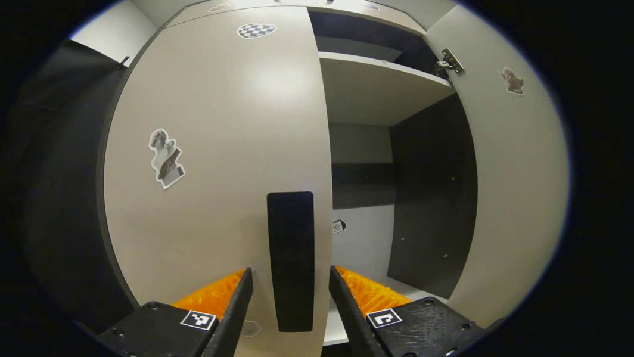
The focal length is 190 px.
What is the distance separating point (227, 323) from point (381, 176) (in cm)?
49.4

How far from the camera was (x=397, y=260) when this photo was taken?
43.7 centimetres

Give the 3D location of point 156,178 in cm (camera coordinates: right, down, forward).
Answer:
(-15.3, -0.2, 13.5)

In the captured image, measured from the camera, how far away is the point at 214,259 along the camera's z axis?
0.463ft

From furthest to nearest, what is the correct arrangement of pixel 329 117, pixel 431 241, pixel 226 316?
pixel 329 117 > pixel 431 241 > pixel 226 316

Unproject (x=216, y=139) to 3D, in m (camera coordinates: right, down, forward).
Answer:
(-0.089, -0.042, 0.151)

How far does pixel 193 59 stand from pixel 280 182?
0.205 metres

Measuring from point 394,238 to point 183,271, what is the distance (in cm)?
48.3

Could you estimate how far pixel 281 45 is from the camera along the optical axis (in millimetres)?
172

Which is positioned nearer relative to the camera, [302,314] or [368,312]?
[368,312]

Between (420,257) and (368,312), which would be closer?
(368,312)

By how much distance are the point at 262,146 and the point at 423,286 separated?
438mm

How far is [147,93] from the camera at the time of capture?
136mm

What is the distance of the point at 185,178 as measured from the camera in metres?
0.142

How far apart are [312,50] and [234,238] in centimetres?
24.5

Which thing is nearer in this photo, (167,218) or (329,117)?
(167,218)

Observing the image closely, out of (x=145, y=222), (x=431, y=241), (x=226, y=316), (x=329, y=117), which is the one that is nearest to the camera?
(x=226, y=316)

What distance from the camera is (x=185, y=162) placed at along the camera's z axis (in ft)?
0.470

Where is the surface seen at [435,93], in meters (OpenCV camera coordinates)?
(0.225, -0.179, 0.269)

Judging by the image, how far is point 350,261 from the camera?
459mm

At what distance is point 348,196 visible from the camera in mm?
472

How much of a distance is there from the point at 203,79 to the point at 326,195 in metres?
0.188

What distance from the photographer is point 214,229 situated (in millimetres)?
144
